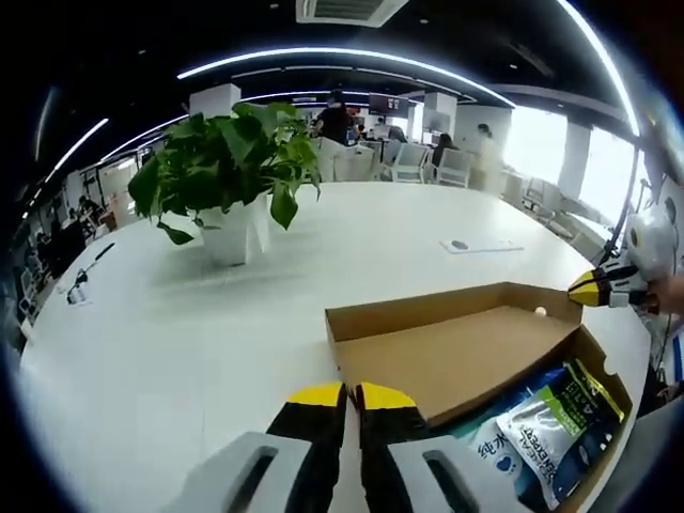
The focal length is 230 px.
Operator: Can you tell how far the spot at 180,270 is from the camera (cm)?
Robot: 37.4 centimetres
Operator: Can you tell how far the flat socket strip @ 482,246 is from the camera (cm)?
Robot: 49.6 centimetres
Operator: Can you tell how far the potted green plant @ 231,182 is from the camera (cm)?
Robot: 26.2 centimetres
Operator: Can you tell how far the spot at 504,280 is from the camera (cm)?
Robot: 38.7 centimetres
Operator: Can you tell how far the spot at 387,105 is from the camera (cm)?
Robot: 237.1 centimetres
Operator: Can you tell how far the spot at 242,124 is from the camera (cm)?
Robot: 21.8 centimetres
